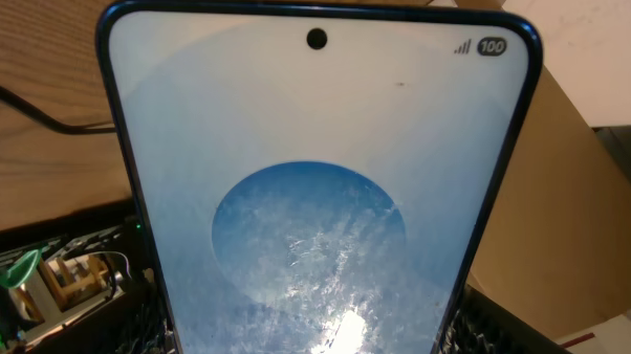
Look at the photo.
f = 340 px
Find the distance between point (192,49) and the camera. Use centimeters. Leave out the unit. 5.8
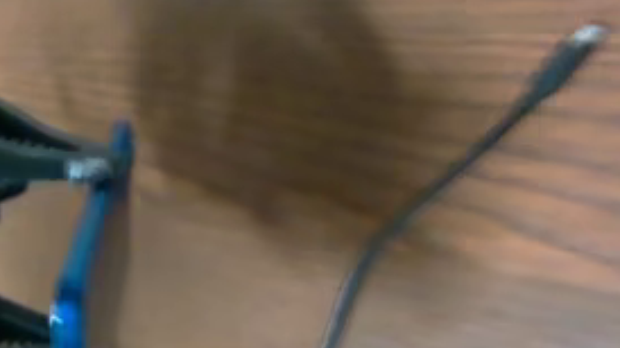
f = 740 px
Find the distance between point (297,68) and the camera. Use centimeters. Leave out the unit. 37.4
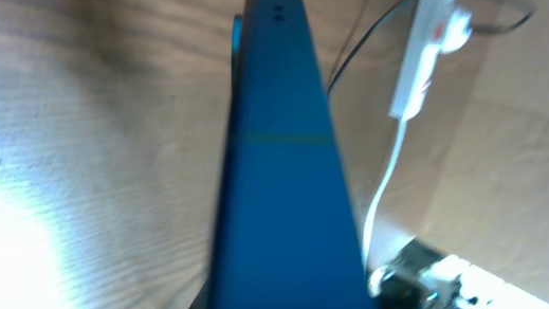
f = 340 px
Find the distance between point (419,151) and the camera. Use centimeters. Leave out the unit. 68.4
